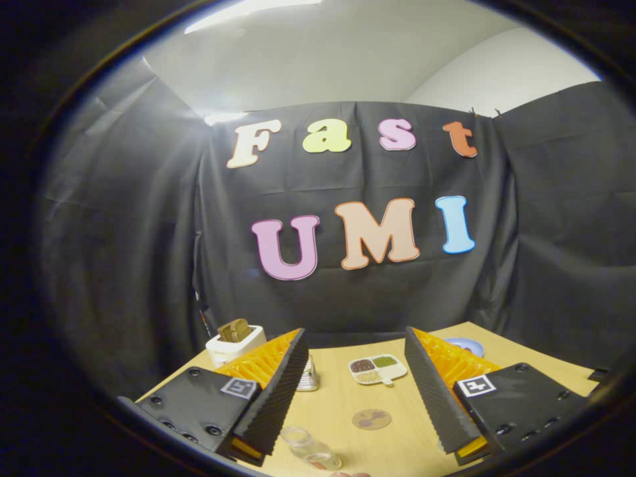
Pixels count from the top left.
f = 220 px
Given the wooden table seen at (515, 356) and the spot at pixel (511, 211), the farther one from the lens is the spot at pixel (511, 211).
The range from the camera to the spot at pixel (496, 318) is 77.8 cm.
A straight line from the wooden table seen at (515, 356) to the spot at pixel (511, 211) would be 96.2 cm long.
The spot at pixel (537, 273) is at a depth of 66.7 cm.
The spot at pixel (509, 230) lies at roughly 84.8 cm from the camera.
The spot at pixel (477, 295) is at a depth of 80.5 cm.
